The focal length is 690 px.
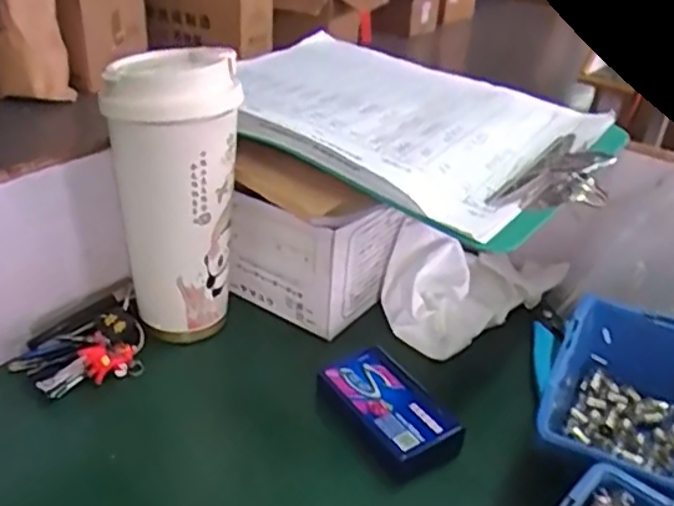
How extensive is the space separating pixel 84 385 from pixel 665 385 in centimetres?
37.9

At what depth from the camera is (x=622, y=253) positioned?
0.541 meters

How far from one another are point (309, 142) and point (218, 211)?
7.9cm

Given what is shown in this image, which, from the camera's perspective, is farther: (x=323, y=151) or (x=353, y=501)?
(x=323, y=151)

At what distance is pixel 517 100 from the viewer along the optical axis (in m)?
0.577

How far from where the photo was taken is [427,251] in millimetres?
528

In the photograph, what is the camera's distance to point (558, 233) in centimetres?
58.8

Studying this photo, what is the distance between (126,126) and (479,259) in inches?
12.22

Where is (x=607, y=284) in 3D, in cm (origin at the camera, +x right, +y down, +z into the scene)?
(20.7, 2.4, 54.8)

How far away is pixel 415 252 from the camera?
1.768 ft

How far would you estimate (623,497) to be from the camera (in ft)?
1.120

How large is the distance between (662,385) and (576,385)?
5.2 cm

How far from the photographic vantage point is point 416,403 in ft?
1.445

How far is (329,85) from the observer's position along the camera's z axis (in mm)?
588

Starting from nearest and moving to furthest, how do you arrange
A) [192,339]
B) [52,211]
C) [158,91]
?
[158,91] < [52,211] < [192,339]

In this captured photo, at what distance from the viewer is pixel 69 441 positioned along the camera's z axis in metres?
0.462

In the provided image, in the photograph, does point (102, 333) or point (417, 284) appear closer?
point (102, 333)

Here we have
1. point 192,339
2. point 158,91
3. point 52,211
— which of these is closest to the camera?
point 158,91

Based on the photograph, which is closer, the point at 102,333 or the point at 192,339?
the point at 102,333

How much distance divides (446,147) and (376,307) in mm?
144

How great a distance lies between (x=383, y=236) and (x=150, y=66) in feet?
0.695

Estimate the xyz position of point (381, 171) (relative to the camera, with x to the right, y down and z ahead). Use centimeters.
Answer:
(2.8, -5.2, 44.1)

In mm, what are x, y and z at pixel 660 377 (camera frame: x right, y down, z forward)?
(206, 79, 457)
